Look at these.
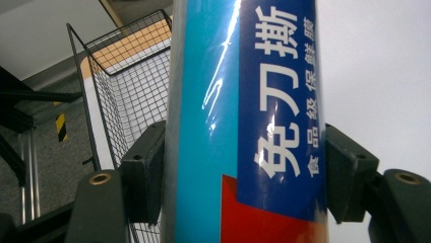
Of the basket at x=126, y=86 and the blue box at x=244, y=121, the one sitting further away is the basket.
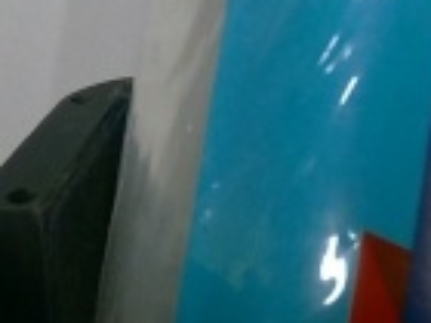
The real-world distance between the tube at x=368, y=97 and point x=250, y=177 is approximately 1 cm.
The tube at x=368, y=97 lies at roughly 5 cm from the camera.
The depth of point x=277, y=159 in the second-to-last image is 6 cm.
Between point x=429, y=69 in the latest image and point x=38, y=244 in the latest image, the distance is 4 cm.
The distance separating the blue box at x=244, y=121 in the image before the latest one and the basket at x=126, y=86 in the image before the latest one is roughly 38 cm.
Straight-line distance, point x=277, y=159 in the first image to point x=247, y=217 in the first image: 2 cm.
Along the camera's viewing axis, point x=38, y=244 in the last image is 7 cm out.
